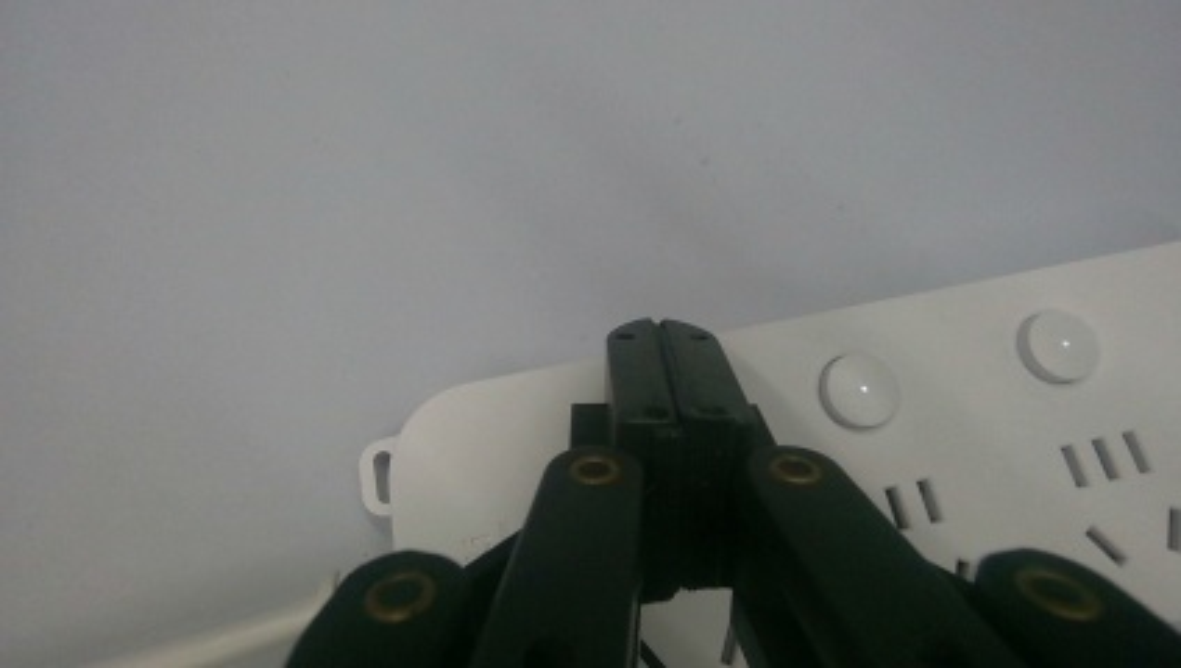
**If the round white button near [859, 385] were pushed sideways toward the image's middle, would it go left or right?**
left

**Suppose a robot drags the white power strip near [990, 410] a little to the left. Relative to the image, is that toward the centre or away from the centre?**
toward the centre

